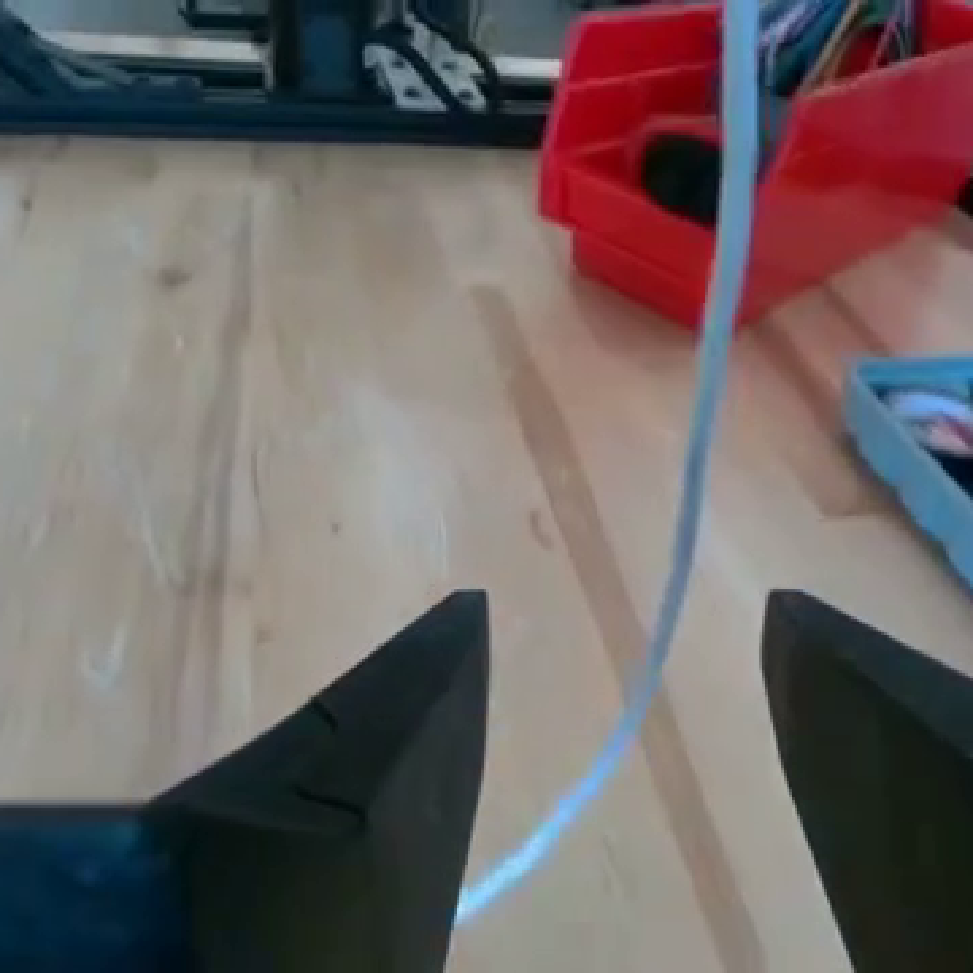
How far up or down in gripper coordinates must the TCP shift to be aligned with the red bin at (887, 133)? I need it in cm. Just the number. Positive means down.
-6.4
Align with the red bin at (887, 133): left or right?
right
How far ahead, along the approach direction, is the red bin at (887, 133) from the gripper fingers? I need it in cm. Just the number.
29.2
